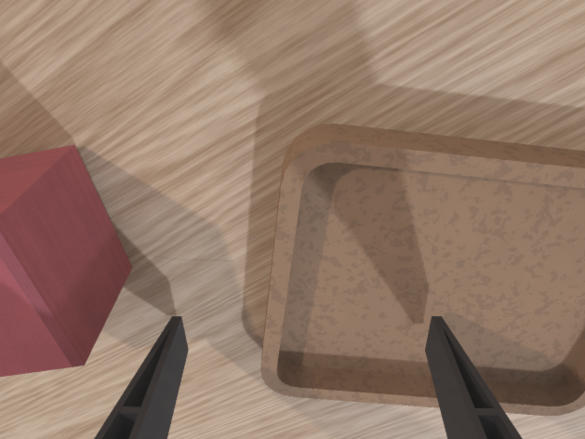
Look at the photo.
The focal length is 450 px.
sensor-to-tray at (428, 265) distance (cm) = 12
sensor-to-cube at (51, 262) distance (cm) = 9
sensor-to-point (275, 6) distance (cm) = 9
